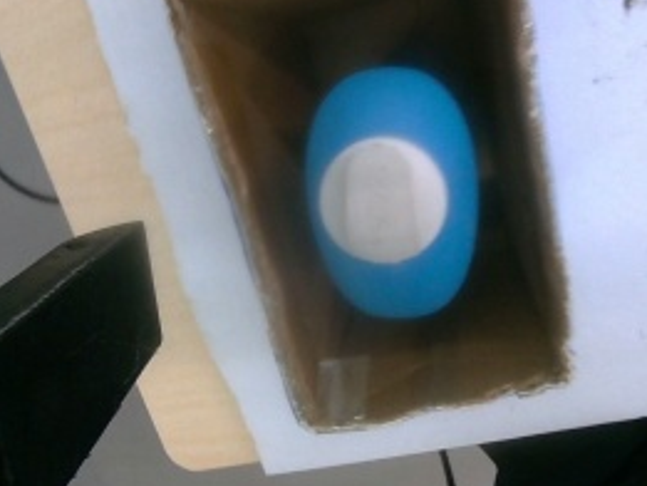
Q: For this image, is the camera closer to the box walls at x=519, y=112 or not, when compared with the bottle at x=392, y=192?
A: No.
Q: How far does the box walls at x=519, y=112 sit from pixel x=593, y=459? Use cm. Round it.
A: They're about 39 centimeters apart.
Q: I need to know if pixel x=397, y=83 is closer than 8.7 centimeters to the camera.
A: No.
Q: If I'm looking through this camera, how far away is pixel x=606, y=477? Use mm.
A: 437 millimeters or so.
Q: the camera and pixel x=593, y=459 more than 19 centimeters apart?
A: Yes.
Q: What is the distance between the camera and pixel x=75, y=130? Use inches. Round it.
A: Maybe 15 inches.
